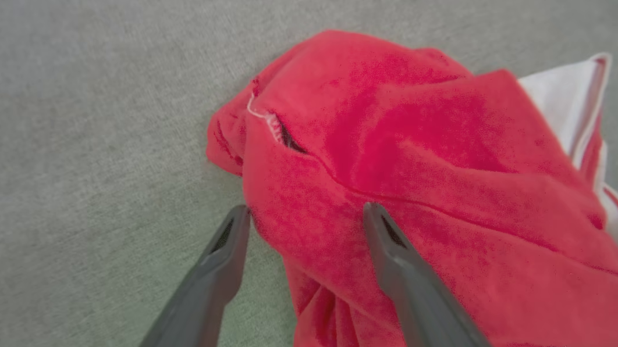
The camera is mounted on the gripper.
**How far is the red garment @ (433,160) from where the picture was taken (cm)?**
roughly 10.9 centimetres

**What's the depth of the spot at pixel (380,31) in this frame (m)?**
roughly 0.177 metres

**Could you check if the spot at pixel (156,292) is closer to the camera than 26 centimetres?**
yes

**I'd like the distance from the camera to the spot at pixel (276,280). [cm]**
roughly 14.2 centimetres

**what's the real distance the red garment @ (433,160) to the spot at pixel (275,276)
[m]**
roughly 0.091 metres

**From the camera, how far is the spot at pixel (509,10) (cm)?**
roughly 19.9 centimetres

